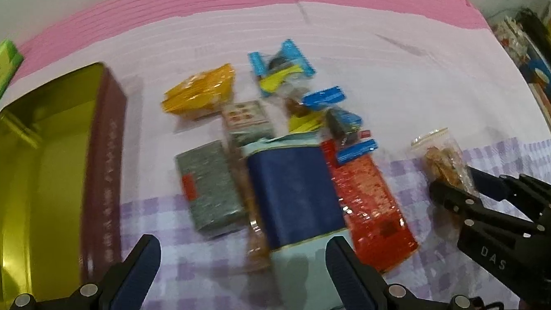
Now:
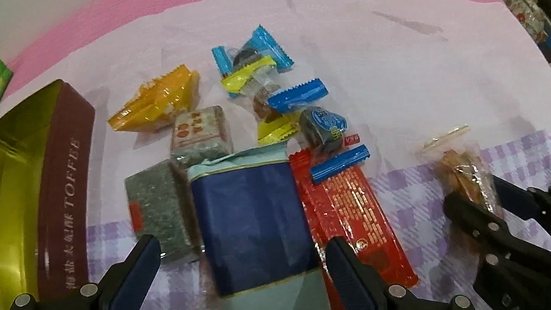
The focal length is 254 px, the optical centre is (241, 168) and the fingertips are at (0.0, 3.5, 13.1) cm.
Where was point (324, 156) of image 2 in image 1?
[346, 145]
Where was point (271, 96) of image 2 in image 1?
[305, 96]
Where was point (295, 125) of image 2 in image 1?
[321, 121]
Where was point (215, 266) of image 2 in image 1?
[270, 223]
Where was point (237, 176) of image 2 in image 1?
[285, 153]
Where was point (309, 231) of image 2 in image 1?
[338, 200]
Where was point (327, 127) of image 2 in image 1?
[348, 123]
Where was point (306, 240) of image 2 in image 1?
[337, 206]
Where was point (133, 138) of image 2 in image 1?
[172, 123]
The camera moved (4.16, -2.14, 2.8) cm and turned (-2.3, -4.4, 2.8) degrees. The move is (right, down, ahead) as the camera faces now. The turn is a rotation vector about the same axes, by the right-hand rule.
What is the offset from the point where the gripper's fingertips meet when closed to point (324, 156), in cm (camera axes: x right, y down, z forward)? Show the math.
Match in image 1: (346, 145)
Lens distortion: too large to triangulate
Depth ≈ 14.4 cm
Right of the camera ≈ 4.9 cm
Down from the camera ≈ -0.7 cm
From the fingertips = (right, down, depth) - fingertips = (4.9, -0.7, 14.4) - (0.0, 3.5, 13.1) = (4.9, -4.2, 1.3) cm
Between the fingers? no
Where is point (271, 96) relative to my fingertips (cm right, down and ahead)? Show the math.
Match in image 1: (305, 96)
Lens distortion: small
With the camera's turn undone = (305, 96) rotated by (2.3, 4.4, -2.8) degrees = (323, 79)
Parallax in x = 323 - 271 = 52 px
Pixels from centre = 323 - 241 = 82 px
Depth = (focal length * move right - pixels from centre * move ahead) / parallax = (254 * 4.16 - 82 * 2.8) / 52 = (1056.64 - 229.6) / 52 = 827.04 / 52 = 15.9 cm
Right of the camera ≈ 1.9 cm
Down from the camera ≈ -4.7 cm
From the fingertips = (right, down, depth) - fingertips = (1.9, -4.7, 15.9) - (0.0, 3.5, 13.1) = (1.9, -8.2, 2.8) cm
Between the fingers? no
